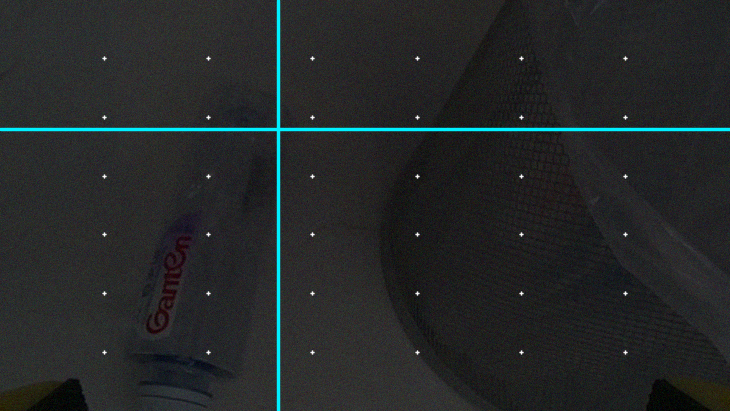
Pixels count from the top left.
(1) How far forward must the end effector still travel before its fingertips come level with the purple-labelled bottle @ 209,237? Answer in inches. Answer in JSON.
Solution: {"answer_in": 6.5}
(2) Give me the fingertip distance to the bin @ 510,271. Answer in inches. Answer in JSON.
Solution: {"answer_in": 7.3}
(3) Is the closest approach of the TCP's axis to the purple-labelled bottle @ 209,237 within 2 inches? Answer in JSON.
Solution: {"answer": false}
